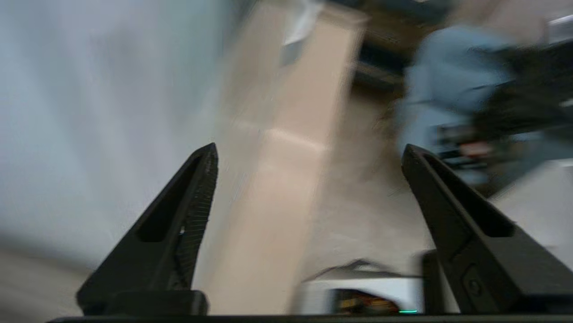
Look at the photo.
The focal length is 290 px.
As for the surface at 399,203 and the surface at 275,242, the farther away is the surface at 399,203.
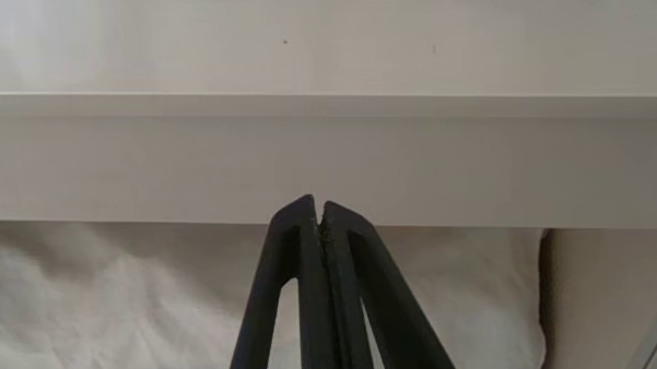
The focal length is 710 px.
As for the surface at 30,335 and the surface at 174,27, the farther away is the surface at 30,335.
